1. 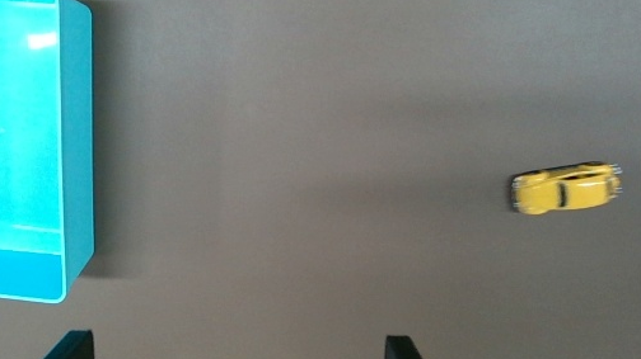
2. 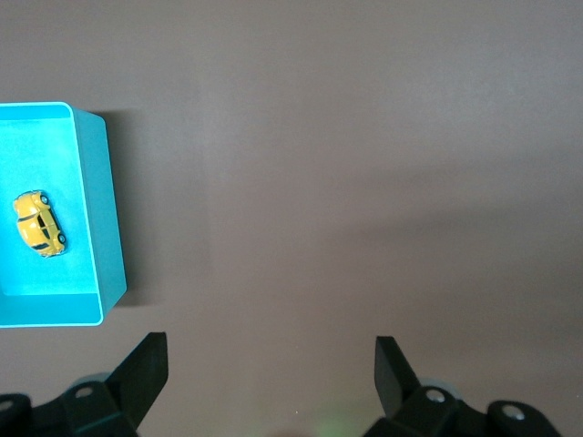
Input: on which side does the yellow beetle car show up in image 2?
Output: Left.
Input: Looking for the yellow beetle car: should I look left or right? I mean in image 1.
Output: Right.
